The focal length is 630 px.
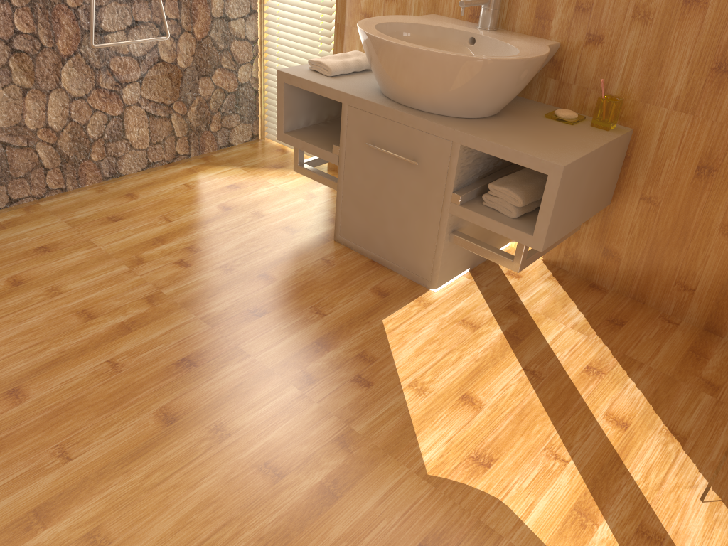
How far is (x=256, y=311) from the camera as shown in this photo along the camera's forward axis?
1.98m

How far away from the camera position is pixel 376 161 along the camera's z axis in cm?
212

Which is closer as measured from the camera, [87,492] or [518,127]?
[87,492]

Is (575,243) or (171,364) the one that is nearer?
(171,364)

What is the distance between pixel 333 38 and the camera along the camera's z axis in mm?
2732

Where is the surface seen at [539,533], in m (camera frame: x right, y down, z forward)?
(0.38, 0.57, 1.37)

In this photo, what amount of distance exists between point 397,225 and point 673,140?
904mm

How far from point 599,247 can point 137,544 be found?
173 cm

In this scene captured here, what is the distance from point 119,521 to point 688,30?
1.95 m

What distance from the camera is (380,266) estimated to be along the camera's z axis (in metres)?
2.28

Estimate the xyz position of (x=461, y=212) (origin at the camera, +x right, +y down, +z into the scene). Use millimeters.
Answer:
(304, -187, 1962)

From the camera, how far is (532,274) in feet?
7.58

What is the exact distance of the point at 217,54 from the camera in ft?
9.27

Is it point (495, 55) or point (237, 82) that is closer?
point (495, 55)

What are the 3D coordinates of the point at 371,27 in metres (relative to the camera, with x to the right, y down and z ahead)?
(0.02, -0.80, 2.05)

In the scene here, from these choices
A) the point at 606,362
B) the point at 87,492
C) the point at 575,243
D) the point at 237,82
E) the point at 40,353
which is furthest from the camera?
the point at 237,82

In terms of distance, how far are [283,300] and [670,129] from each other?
1322 millimetres

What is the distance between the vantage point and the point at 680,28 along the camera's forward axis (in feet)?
6.00

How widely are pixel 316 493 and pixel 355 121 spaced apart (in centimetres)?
123

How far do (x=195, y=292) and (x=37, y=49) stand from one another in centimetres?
108

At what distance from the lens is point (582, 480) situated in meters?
1.51

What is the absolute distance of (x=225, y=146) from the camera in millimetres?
3071

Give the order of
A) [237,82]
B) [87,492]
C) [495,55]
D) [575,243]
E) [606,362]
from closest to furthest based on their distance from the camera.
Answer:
1. [87,492]
2. [606,362]
3. [495,55]
4. [575,243]
5. [237,82]
